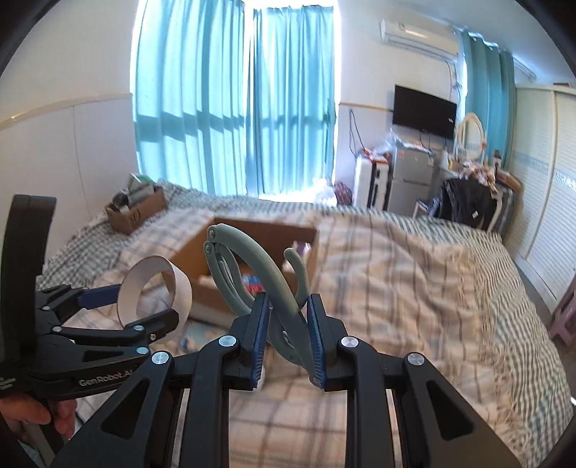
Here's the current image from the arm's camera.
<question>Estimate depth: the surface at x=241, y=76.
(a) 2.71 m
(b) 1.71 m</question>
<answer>(b) 1.71 m</answer>
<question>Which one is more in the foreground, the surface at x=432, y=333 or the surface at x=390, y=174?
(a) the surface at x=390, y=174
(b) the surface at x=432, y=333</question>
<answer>(b) the surface at x=432, y=333</answer>
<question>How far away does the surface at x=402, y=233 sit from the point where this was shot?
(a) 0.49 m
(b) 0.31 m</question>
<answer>(a) 0.49 m</answer>
